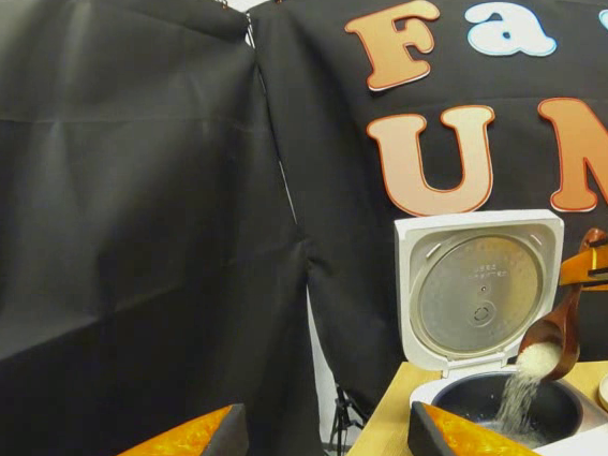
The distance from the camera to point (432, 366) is 43.9 cm.
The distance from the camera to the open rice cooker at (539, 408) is 34.2 cm.
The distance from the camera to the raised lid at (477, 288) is 41.1 cm.
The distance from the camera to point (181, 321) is 64.9 cm.
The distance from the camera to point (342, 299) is 104.1 cm.
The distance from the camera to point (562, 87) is 58.6 cm.
